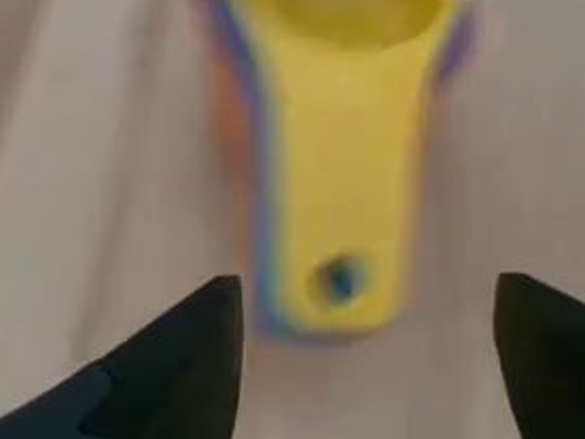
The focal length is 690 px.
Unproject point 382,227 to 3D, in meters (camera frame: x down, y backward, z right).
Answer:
(0.002, -0.160, 0.021)

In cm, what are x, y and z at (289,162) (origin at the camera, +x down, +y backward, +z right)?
(-1.4, -16.0, -0.1)

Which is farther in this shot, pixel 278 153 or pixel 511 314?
pixel 278 153

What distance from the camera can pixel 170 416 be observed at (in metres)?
0.070

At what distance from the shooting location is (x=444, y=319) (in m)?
0.210

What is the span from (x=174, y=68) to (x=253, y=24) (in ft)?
0.261

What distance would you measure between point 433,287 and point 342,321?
0.219 ft

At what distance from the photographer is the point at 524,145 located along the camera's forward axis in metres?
0.244

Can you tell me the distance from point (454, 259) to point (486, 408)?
0.047m

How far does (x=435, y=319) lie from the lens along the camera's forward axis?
0.688 feet

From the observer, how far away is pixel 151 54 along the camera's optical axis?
0.827 feet

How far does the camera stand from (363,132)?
6.48 inches

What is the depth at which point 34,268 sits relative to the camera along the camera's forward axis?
0.683ft

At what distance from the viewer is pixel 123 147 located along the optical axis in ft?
0.758

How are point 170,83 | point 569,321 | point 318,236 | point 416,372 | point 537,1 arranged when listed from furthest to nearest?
1. point 537,1
2. point 170,83
3. point 416,372
4. point 318,236
5. point 569,321

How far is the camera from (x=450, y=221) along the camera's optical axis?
0.227 metres

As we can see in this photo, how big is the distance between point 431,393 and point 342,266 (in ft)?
0.203

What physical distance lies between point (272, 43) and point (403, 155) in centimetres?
4.4

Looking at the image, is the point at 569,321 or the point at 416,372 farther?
the point at 416,372

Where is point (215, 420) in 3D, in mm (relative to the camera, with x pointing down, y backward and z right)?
(25, -87, -10)

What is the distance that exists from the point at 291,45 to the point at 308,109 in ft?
0.063

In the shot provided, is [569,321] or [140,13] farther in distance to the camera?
[140,13]

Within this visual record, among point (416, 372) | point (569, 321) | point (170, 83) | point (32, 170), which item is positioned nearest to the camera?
point (569, 321)
